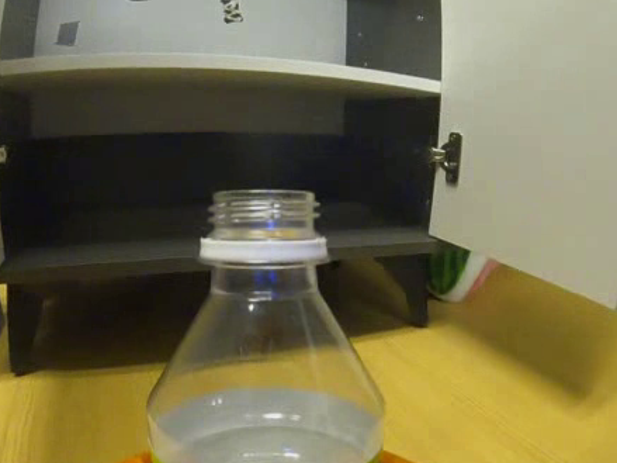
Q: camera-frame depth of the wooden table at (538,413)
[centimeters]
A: 39.6 cm
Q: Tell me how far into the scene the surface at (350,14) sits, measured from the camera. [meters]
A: 0.672 m
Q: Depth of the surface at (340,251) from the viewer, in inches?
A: 18.3 in
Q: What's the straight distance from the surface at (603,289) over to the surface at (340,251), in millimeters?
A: 262 mm
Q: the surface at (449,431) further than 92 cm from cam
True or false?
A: False
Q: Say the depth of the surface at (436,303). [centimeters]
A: 65.5 cm
